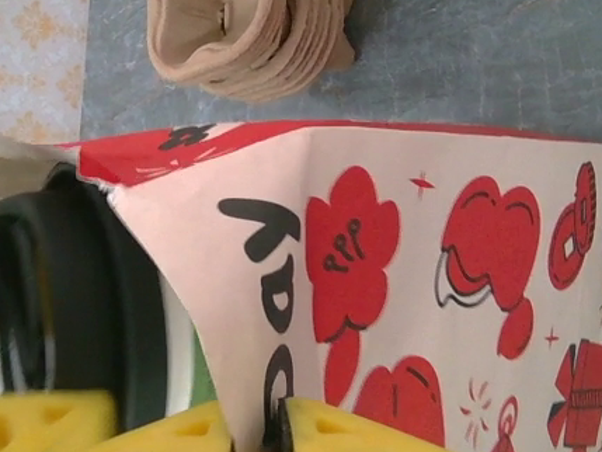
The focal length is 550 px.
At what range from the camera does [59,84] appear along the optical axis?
71.9 cm

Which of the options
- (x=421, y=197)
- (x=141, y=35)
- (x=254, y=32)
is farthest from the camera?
(x=141, y=35)

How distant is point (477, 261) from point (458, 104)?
0.187 m

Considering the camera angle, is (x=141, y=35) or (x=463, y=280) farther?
(x=141, y=35)

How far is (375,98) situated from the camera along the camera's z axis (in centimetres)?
36.6

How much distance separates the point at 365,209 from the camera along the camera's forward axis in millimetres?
126

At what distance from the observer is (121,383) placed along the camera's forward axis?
0.410 feet

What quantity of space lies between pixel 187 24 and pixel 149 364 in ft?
0.883

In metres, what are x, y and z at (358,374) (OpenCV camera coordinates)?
(0.013, 0.034, 0.128)

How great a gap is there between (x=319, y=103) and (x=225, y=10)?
95mm

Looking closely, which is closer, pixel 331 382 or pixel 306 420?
pixel 306 420

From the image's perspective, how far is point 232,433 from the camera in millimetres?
77

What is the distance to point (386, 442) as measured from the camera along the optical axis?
0.242 ft

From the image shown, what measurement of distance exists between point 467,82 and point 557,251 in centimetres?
14.8

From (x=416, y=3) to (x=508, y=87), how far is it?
82mm

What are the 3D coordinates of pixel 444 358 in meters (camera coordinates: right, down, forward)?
(0.039, 0.037, 0.155)

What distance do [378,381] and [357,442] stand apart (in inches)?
2.42

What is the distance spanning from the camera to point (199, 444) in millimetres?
72

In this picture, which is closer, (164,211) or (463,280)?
(164,211)

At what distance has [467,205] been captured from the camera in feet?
0.519

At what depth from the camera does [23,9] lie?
2.160 ft

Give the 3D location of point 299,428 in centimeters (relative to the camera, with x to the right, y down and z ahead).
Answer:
(0.0, 2.8, 7.7)

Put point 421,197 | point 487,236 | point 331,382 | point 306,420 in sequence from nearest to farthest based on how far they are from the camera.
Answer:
point 306,420 < point 331,382 < point 421,197 < point 487,236
